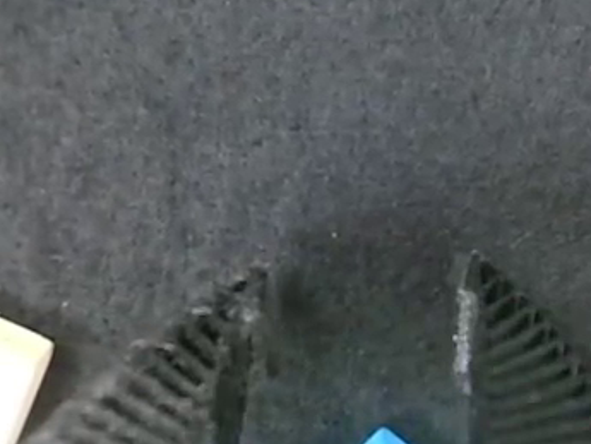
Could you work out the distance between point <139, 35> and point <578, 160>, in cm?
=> 7.1 centimeters.
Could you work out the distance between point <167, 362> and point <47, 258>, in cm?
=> 3.4 centimeters.
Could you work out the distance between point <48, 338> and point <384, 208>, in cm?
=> 6.0 centimeters.
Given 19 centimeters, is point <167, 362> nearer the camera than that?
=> Yep.
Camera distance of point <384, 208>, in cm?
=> 12.4 centimeters.
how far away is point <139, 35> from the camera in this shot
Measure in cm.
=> 11.9 centimeters.
